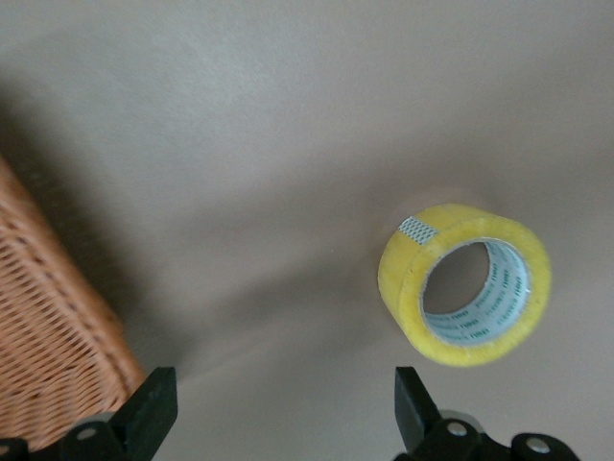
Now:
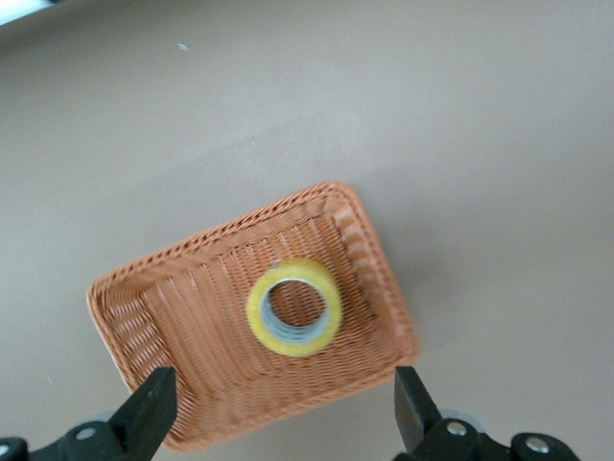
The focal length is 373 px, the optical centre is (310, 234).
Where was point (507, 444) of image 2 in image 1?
on the gripper
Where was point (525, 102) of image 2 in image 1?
out of view
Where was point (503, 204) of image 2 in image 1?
[312, 98]
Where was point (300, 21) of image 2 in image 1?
out of view
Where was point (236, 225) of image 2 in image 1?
out of view
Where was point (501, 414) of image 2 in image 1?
[347, 444]
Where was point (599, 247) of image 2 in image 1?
[483, 170]
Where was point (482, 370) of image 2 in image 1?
[309, 386]
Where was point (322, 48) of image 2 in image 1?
out of view
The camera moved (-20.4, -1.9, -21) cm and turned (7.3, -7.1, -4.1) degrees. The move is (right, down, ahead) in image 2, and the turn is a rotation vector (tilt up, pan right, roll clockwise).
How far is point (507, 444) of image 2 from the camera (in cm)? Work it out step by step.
Match in image 1: it moves with the camera, so can't triangulate
Estimated depth ~ 48.6 cm
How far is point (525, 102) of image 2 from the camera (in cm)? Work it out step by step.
Match in image 1: out of view, so can't triangulate
Estimated depth ~ 44.7 cm
